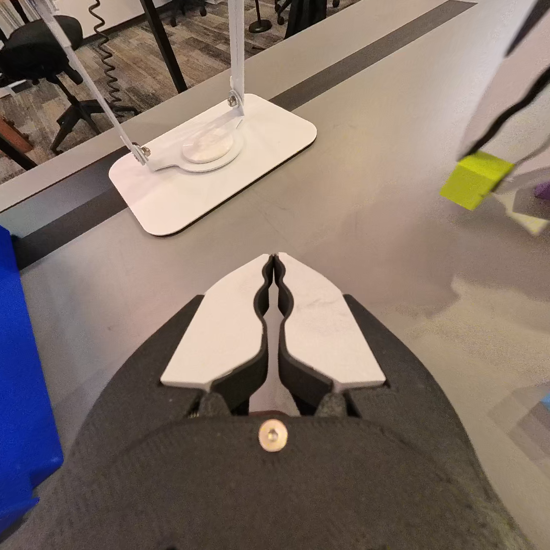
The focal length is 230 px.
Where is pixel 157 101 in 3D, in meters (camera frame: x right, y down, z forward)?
(-0.985, -1.455, 1.932)

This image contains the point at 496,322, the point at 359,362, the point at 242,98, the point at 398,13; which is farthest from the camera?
the point at 398,13

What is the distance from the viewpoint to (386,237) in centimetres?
19.6

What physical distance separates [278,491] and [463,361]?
0.159 m

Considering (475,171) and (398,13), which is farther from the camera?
(398,13)

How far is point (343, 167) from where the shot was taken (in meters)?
0.242

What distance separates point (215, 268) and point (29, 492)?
163mm

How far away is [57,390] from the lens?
171 millimetres

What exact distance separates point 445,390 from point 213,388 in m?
0.149

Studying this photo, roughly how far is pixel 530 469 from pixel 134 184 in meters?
0.391

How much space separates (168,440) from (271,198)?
0.219m

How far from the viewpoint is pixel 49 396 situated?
17.0cm

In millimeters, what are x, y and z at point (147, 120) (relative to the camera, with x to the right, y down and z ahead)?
(-188, -229, 342)

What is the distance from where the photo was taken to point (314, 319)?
0.272 feet

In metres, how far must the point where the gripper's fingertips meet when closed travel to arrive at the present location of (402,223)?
0.130

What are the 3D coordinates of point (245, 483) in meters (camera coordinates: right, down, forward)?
(-0.005, 0.038, 0.043)

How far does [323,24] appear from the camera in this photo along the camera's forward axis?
0.422m

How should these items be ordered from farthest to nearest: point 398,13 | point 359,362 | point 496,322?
point 398,13
point 496,322
point 359,362

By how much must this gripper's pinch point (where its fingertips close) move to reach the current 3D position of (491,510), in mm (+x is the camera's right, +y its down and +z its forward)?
(40, 54, -100)

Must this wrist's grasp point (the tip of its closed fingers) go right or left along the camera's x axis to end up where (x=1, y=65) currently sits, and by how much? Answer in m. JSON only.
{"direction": "left", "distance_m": 1.453}

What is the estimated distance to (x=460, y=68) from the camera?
0.977 ft

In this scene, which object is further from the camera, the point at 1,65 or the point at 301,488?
the point at 1,65

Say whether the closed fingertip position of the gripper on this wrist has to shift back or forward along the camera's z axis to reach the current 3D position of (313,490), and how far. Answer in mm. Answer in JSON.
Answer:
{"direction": "back", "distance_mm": 101}

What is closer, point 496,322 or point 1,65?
point 496,322

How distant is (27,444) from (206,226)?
19.0 centimetres

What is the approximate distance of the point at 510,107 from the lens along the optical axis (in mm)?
138

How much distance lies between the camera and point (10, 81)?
130.4 cm
